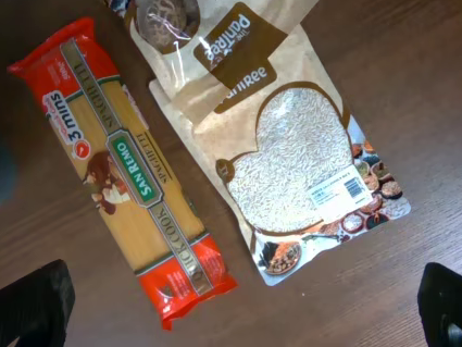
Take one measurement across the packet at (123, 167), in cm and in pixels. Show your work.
True size ≈ 29.7 cm
Opposite edges: (47, 40), (203, 299)
Size in pixels = sqrt((203 - 47)^2 + (299 - 40)^2) = 302 px
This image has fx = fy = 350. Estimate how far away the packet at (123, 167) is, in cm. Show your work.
Depth = focal length * true size / size in pixels = 350 * 29.7 / 302 = 34.4 cm
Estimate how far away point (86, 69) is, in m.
0.342
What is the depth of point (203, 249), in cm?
34.7
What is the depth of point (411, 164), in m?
0.338
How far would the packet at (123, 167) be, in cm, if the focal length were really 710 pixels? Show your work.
Depth = focal length * true size / size in pixels = 710 * 29.7 / 302 = 69.8 cm
